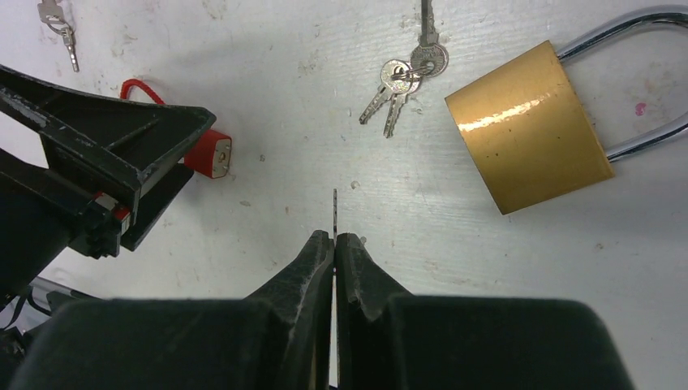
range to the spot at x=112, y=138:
19.3 centimeters
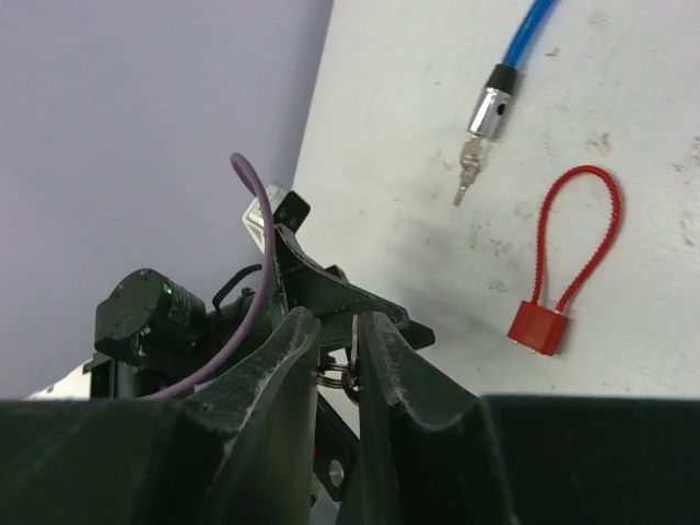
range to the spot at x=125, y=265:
72.7 centimeters
